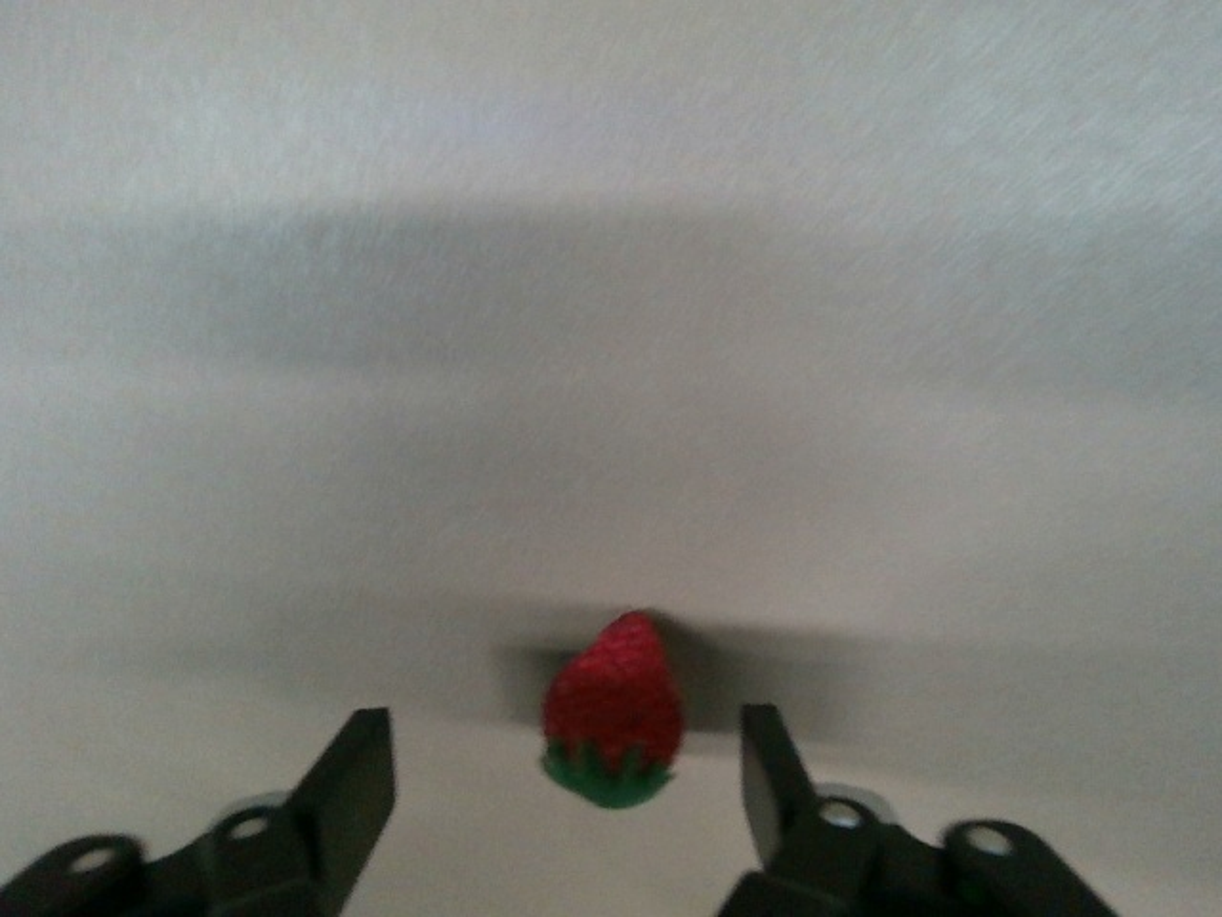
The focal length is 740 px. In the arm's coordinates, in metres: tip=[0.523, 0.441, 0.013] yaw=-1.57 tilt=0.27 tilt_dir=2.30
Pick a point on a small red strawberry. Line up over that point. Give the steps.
Small red strawberry: at (613, 717)
Where the gripper would land: (567, 730)
Error right in the image ≈ 0.012 m
Error up in the image ≈ 0.010 m
Image right, in the arm's axes = (cos(yaw), sin(yaw)) = (cos(-1.57), sin(-1.57)) = (0.001, -1.000)
Image up, in the arm's axes = (-sin(yaw), cos(yaw)) = (1.000, 0.001)
Move = error right * image right + error up * image up = 0.012 * (0.001, -1.000) + 0.010 * (1.000, 0.001) = (0.010, -0.012) m
New position = tip + move = (0.523, 0.441) + (0.010, -0.012) = (0.533, 0.429) m
Length of the move = sqrt(0.010^2 + (-0.012)^2) = 0.016 m
Already lined up (within 0.02 m)? 0.016 < 0.02, so yes
